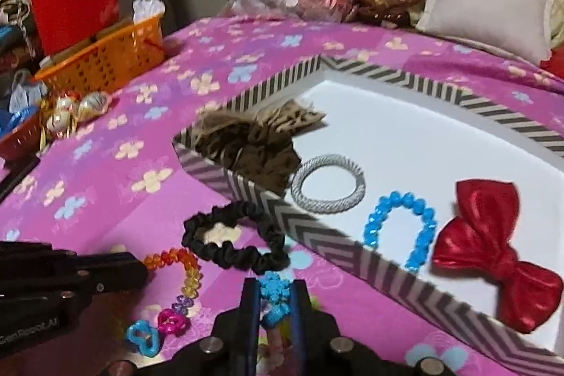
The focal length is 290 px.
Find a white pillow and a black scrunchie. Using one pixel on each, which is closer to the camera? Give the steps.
White pillow: at (475, 2), depth ≈ 49.2 cm
Black scrunchie: at (244, 259), depth ≈ 17.6 cm
Depths: 17.6 < 49.2
Closer: black scrunchie
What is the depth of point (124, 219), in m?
0.235
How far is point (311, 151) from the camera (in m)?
0.250
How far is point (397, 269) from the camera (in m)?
0.125
